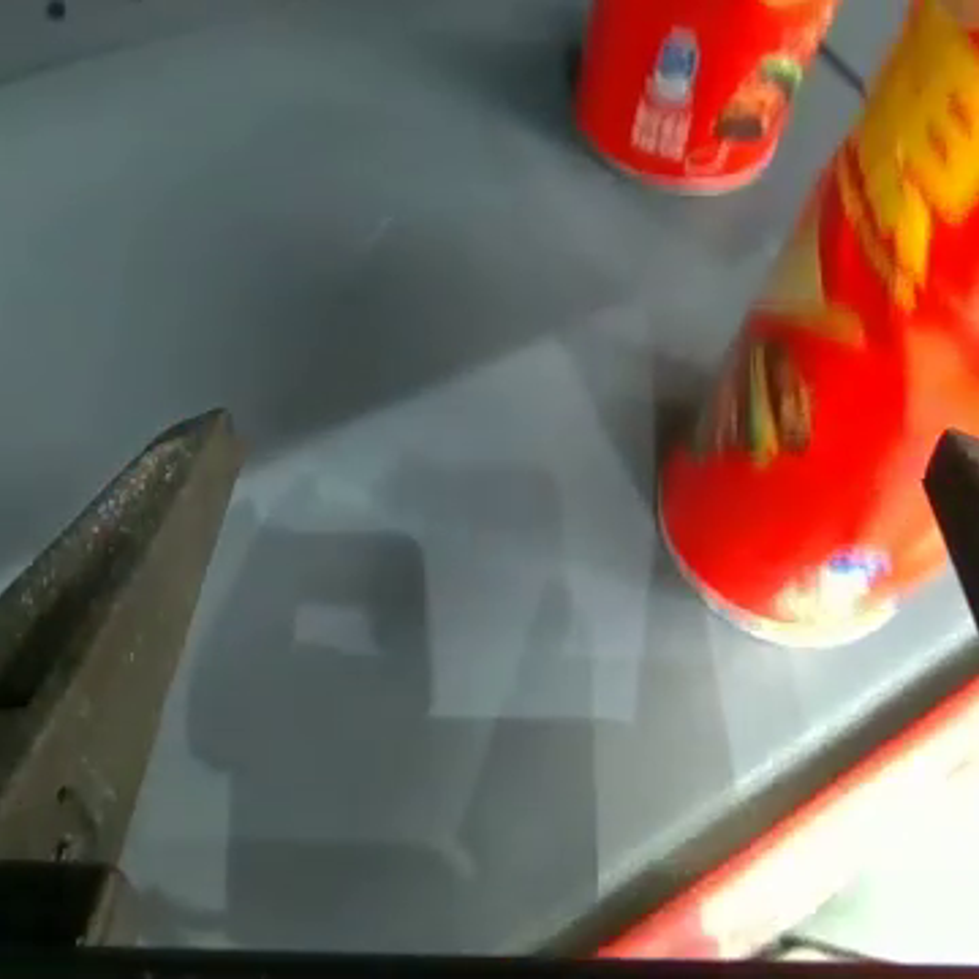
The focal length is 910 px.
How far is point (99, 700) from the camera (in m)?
0.09
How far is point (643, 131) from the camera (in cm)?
27.2
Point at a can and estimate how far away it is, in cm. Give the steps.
Pixel: (689, 77)
Opposite edges: (577, 96), (792, 96)
Size in pixels = 792 - 577 = 215 px
Real size: about 6.4 cm
Distance from the camera = focal length * real size / size in pixels = 910 * 6.4 / 215 = 27.1 cm
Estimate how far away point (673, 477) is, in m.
0.23
